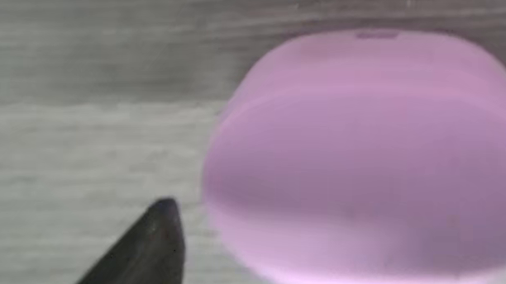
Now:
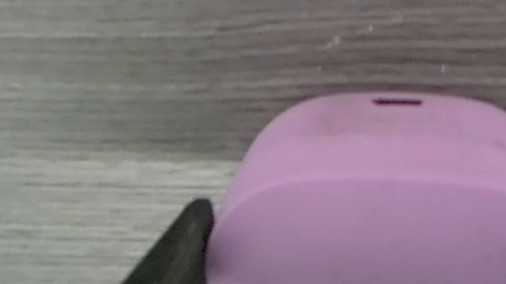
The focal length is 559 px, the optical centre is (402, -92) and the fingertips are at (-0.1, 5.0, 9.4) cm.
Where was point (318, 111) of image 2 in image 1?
[302, 45]
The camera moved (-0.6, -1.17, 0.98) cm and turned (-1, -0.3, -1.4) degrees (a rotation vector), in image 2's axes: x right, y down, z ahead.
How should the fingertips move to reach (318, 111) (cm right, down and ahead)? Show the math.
Match in image 1: (302, 45)
Lens distortion: small
Corrected for the turn = (302, 45) rotated by (1, 0.3, 1.4) degrees = (302, 32)
Parallax in y = 32 - 111 = -79 px
Pixels from centre = 32 - (-92) = 124 px
Depth = (focal length * move down - pixels from centre * move ahead) / parallax = (559 * (-1.17) - 124 * 0.98) / (-79) = (-654.03 - 121.52) / (-79) = -775.55 / (-79) = 9.8 cm
Right of the camera: about -1.5 cm
Down from the camera: about 3.4 cm
From the fingertips = (right, down, depth) - fingertips = (-1.5, 3.4, 9.8) - (-0.1, 5.0, 9.4) = (-1.4, -1.6, 0.4) cm
Would closing now pinch that exact spot? maybe
